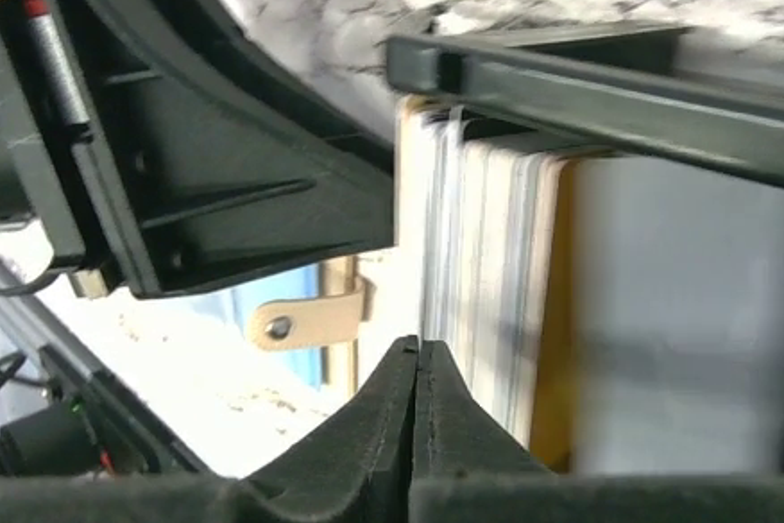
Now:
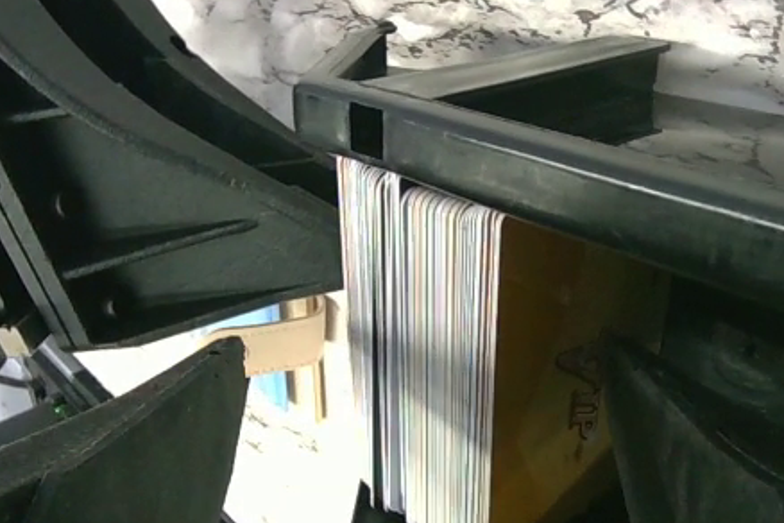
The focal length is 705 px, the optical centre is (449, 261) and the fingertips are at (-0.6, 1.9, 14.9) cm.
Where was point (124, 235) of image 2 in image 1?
[193, 192]
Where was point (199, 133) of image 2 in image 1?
[267, 102]
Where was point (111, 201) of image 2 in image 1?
[185, 160]
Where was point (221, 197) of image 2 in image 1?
[283, 159]
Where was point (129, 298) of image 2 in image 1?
[194, 252]
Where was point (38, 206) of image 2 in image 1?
[125, 160]
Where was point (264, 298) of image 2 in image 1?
[315, 254]
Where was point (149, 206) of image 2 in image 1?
[218, 166]
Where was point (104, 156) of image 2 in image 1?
[184, 118]
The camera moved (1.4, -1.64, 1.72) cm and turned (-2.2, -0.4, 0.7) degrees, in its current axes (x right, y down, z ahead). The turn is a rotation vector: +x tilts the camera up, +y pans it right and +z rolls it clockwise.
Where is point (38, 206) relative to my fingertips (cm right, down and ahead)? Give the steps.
Match in image 1: (125, 160)
Lens distortion: small
With the camera's turn undone = (125, 160) rotated by (2.2, 0.4, -0.7) degrees = (128, 137)
Disparity in x = 128 − 38 = 90 px
Pixels from centre = 128 − 449 = -321 px
Depth = (focal length × move right − pixels from centre × move ahead) ÷ disparity = (705 × 1.4 − (-321) × 1.72) ÷ 90 = (987 − (-552.12)) ÷ 90 = 1539.12 ÷ 90 = 17.1 cm
Right of the camera = (x − centre x) × depth ÷ focal length = (38 − 449) × 17.1 ÷ 705 = -10.0 cm
Down from the camera = (y − centre y) × depth ÷ focal length = (206 − 261) × 17.1 ÷ 705 = -1.3 cm
Offset = (right, down, depth) − fingertips = (-10.0, -1.3, 17.1) − (-0.6, 1.9, 14.9) = (-9.4, -3.2, 2.2) cm
Between the fingers? no
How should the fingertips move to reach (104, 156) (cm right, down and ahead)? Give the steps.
Match in image 1: (184, 118)
Lens distortion: small
With the camera's turn undone = (184, 118) rotated by (2.2, 0.4, -0.7) degrees = (185, 93)
Disparity in x = 185 − 104 = 81 px
Pixels from centre = 185 − 449 = -264 px
Depth = (focal length × move right − pixels from centre × move ahead) ÷ disparity = (705 × 1.4 − (-264) × 1.72) ÷ 81 = (987 − (-454.08)) ÷ 81 = 1441.08 ÷ 81 = 17.8 cm
Right of the camera = (x − centre x) × depth ÷ focal length = (104 − 449) × 17.8 ÷ 705 = -8.7 cm
Down from the camera = (y − centre y) × depth ÷ focal length = (156 − 261) × 17.8 ÷ 705 = -2.7 cm
Offset = (right, down, depth) − fingertips = (-8.7, -2.7, 17.8) − (-0.6, 1.9, 14.9) = (-8.1, -4.6, 2.9) cm
Between the fingers? no
